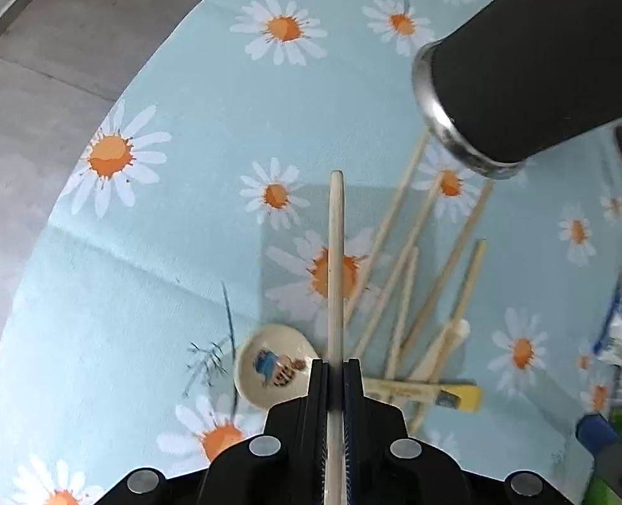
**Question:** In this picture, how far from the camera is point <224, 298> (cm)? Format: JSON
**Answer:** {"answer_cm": 18.7}

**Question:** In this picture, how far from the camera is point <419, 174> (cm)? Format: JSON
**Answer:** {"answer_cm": 23.7}

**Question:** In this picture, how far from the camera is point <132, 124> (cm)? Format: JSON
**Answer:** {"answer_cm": 18.4}

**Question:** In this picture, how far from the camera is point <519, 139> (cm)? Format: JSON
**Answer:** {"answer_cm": 21.9}

